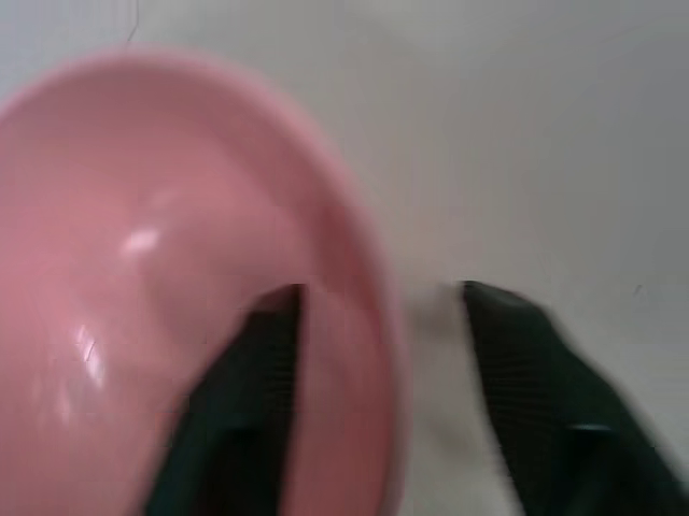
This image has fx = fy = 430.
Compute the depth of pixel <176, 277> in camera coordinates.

roughly 13 centimetres

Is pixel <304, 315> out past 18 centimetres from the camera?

nope

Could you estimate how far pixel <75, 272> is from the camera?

roughly 14 centimetres

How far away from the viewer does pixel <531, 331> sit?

roughly 8 centimetres

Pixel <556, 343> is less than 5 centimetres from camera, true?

nope

